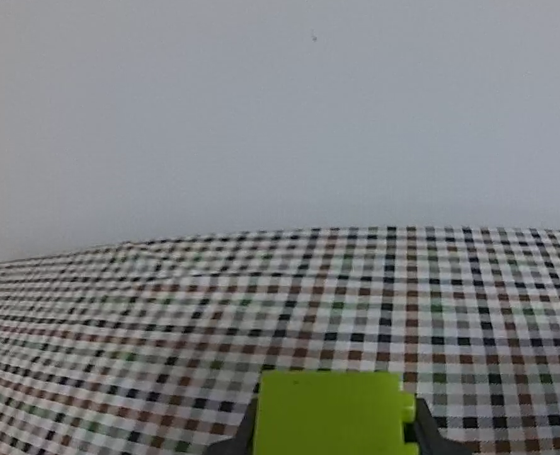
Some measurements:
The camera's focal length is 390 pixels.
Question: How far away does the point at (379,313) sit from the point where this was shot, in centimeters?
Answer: It's about 20.0 cm away.

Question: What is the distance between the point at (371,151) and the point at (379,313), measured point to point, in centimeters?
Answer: About 11.1 cm, straight-line.

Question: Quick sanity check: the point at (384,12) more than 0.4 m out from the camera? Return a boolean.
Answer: false

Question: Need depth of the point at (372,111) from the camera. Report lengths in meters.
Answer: Close to 0.240 m.

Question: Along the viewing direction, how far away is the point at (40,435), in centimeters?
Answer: Estimated at 16.3 cm.

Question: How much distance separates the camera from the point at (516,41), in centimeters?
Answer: 19.4 cm.

